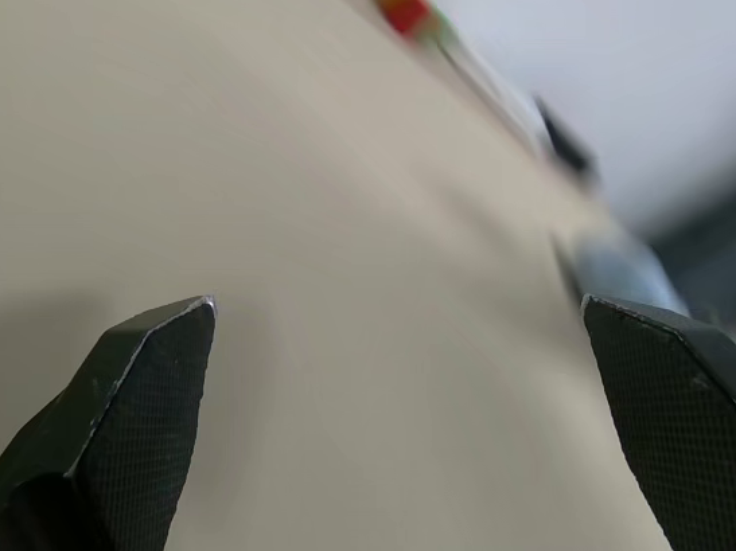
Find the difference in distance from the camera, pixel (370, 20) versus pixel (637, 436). Roughly 421 mm farther from the camera.
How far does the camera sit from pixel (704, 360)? Pixel (704, 360) sits about 69 mm away.
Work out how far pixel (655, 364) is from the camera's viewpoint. Somewhere near 78 mm.
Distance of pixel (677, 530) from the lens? The depth is 73 mm.
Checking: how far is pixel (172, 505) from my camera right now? It's roughly 76 mm from the lens.
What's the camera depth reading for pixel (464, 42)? 729 mm, roughly.
